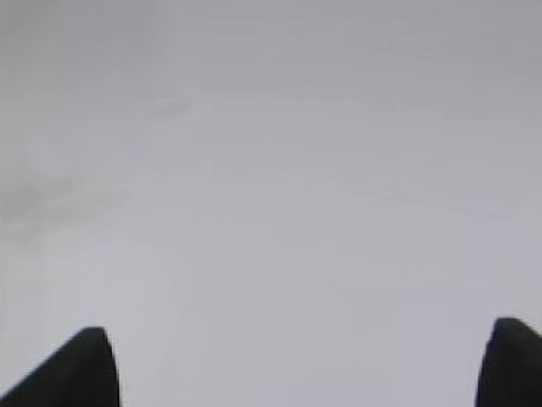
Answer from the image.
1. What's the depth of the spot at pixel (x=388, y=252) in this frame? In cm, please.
I'd estimate 37.1 cm.
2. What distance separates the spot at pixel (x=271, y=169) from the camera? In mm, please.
Estimated at 390 mm.
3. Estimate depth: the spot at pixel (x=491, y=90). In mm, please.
Estimated at 405 mm.
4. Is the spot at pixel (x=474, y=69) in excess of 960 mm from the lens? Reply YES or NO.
NO
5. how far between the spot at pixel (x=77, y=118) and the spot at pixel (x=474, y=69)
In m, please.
Approximately 0.226 m.
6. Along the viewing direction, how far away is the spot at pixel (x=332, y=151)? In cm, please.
Looks like 39.3 cm.
